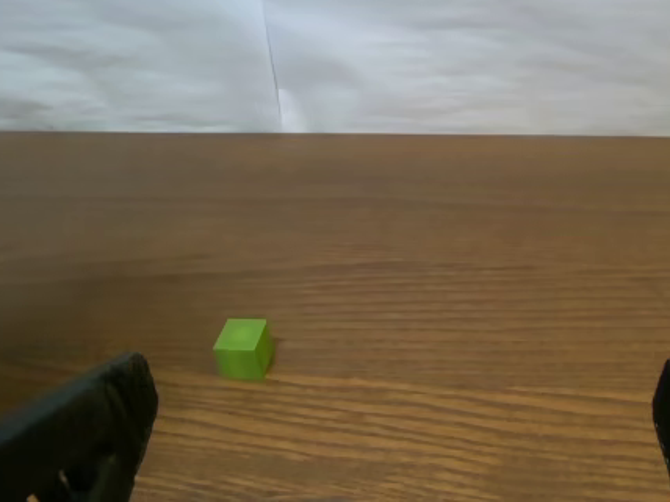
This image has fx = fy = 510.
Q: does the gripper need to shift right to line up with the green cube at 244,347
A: no
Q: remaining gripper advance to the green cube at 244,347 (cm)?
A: approx. 16.2cm
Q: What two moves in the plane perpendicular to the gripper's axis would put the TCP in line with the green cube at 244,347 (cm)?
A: left 9.8cm, down 13.8cm
